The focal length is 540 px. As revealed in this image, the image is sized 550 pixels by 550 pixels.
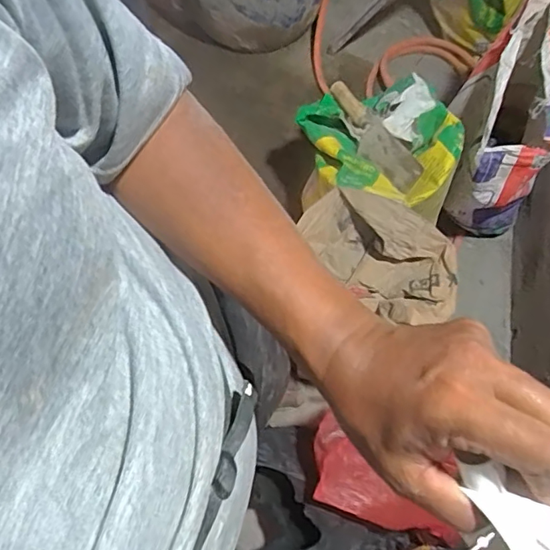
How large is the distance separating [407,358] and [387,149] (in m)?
0.82

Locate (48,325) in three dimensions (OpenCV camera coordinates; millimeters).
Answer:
(-76, 17, 186)

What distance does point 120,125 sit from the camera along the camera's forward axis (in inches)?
11.76

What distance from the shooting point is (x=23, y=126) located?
183mm

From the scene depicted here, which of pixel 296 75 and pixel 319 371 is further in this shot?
pixel 296 75

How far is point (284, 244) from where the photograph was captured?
12.93 inches

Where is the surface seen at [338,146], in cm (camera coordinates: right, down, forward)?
(12.5, -25.1, 103.5)

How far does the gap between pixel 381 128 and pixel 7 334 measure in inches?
37.85

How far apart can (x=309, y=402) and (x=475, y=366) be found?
1053mm

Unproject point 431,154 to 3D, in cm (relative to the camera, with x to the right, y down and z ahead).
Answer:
(30.1, -23.0, 100.6)

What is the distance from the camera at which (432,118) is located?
1.00m

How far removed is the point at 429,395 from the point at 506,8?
1.20 metres

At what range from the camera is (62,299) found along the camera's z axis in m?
0.19

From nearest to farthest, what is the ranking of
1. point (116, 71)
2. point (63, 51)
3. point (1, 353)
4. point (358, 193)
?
1. point (1, 353)
2. point (63, 51)
3. point (116, 71)
4. point (358, 193)

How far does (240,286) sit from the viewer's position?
329 millimetres

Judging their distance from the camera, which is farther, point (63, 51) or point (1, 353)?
point (63, 51)

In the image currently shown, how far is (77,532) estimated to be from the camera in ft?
0.76

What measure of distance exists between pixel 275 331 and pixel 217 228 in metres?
0.07

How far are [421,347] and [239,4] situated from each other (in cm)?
125.4

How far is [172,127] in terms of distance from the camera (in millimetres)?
337

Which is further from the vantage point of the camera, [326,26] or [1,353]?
[326,26]

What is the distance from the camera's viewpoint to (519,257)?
129.0cm

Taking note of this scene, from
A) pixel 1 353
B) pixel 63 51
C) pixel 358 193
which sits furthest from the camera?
pixel 358 193
